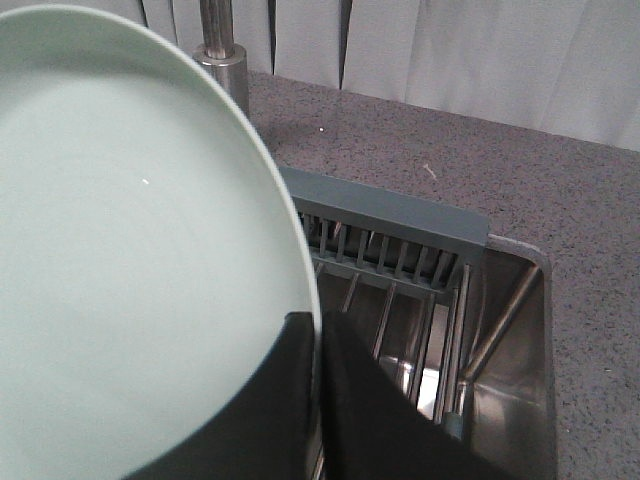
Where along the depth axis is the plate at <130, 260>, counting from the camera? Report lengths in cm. 15.0
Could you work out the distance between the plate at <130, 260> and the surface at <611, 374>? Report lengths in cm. 30.9
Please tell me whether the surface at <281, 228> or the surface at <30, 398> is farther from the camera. surface at <30, 398>
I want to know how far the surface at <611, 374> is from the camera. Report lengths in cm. 31.9
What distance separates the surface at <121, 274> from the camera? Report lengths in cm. 15.1
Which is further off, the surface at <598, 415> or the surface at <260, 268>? surface at <598, 415>
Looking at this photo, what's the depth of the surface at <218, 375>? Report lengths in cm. 14.2
